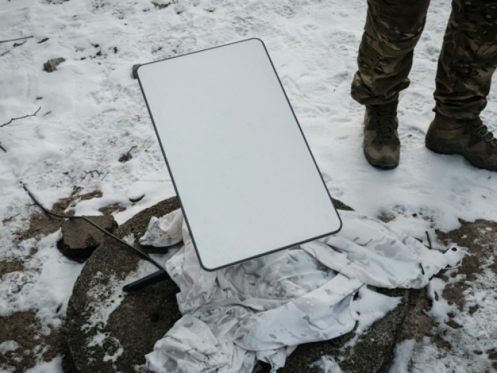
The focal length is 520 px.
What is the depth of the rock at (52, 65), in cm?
336.9
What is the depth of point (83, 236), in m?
2.471
